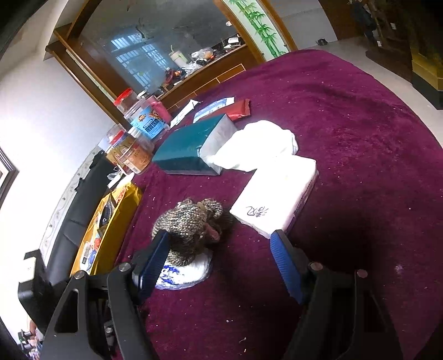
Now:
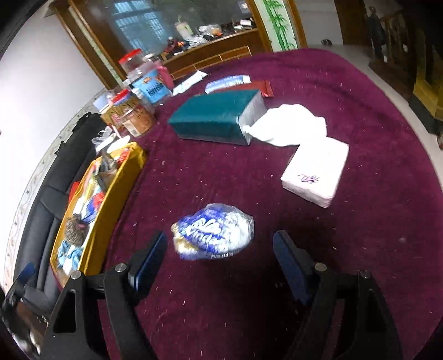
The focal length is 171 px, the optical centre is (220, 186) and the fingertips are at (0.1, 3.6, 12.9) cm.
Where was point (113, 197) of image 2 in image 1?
[113, 232]
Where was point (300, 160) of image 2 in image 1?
[252, 189]
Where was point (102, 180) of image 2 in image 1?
[106, 216]
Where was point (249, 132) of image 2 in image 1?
[213, 162]
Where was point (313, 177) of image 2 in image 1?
[260, 208]
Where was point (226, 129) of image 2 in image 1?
[193, 162]
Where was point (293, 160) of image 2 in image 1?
[245, 190]
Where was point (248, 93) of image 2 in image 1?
[214, 121]
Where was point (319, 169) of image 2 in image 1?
[270, 198]
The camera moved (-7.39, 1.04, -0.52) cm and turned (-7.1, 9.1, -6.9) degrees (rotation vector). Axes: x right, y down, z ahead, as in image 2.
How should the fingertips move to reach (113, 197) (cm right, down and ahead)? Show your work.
Match in image 1: (113, 232)
Lens distortion: too large to triangulate
Depth ≈ 24.4 cm
Right of the camera ≈ -17.9 cm
Down from the camera ≈ 1.8 cm
Offset = (right, down, depth) − fingertips = (-17.9, 1.8, 24.4) − (0.1, 3.6, 12.9) = (-18.0, -1.8, 11.5) cm
Would closing now pinch that exact spot? no
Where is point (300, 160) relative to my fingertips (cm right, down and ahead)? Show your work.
Match in image 1: (252, 189)
Lens distortion: too large to triangulate
Depth ≈ 15.1 cm
Right of the camera ≈ 7.7 cm
Down from the camera ≈ -2.5 cm
Offset = (right, down, depth) − fingertips = (7.7, -2.5, 15.1) − (0.1, 3.6, 12.9) = (7.6, -6.1, 2.2) cm
Would closing now pinch that exact spot? no
